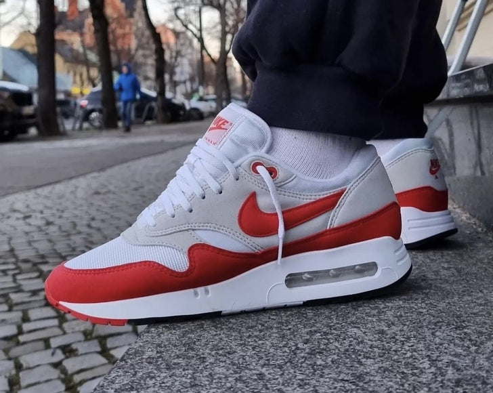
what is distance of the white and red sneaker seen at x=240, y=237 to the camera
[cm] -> 72.7
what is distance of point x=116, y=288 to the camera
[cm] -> 71.0
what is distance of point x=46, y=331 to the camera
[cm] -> 100.5
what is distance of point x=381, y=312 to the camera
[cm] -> 71.9
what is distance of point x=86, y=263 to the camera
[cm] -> 72.9
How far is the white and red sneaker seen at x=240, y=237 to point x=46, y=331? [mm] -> 369
